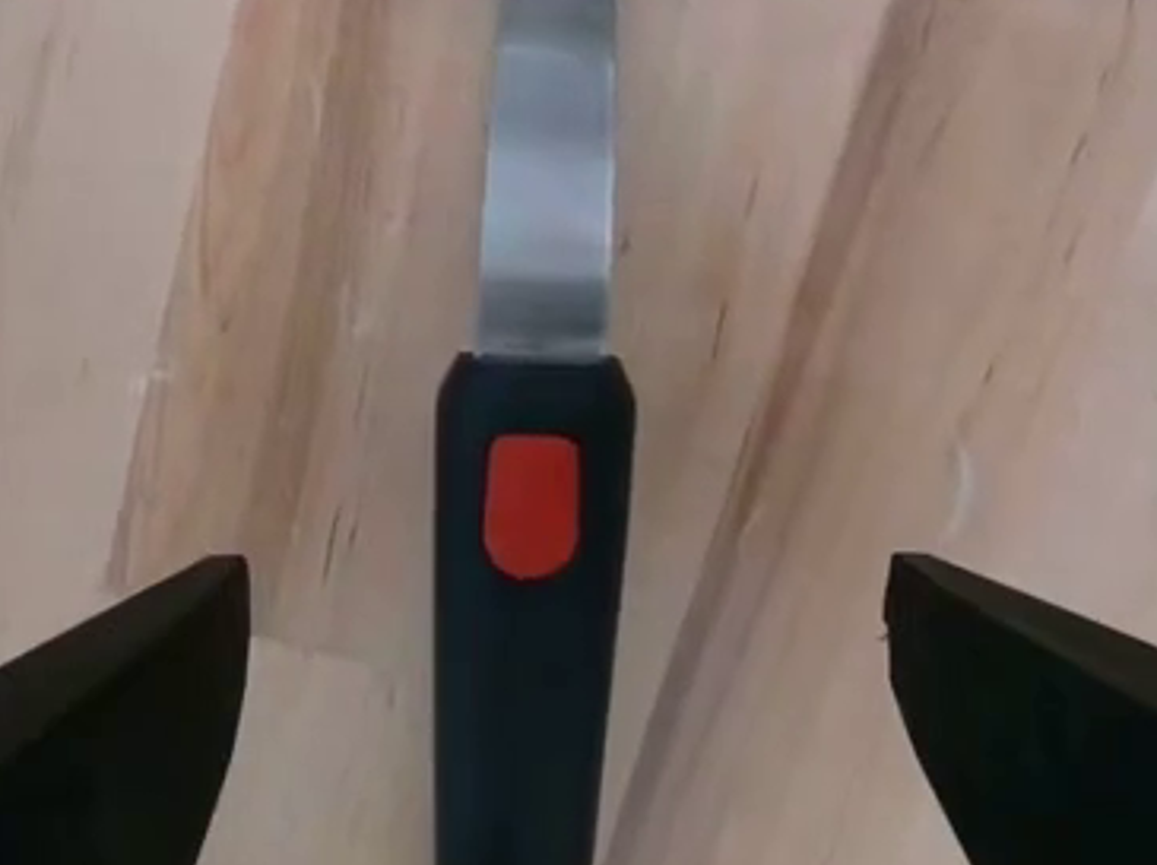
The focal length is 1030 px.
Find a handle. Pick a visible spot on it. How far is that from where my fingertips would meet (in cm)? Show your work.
Where the fingertips would meet: at (576, 610), depth ≈ 11.0 cm
Handle: at (530, 416), depth ≈ 13.1 cm
Ahead = object depth - fingertip depth = 13.1 - 11.0 = 2.1 cm
Right of the fingertips ≈ -0.4 cm
Down from the fingertips ≈ -2.1 cm
Straight-line distance = √(ahead² + right² + down²) = √(2.1² + (-0.4)² + (-2.1)²) = 3.0 cm
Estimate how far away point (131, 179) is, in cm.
15.6
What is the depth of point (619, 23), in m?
0.15
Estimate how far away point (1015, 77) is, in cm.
15.0
